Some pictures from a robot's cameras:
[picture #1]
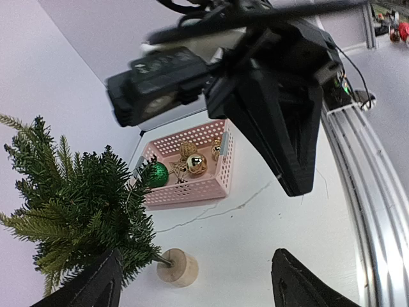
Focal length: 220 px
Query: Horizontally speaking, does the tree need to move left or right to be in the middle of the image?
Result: Right
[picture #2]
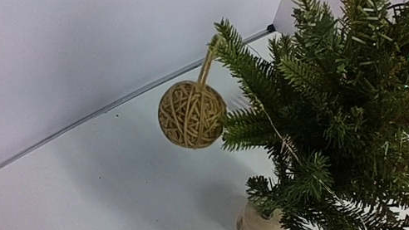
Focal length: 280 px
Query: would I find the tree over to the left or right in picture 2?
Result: Right
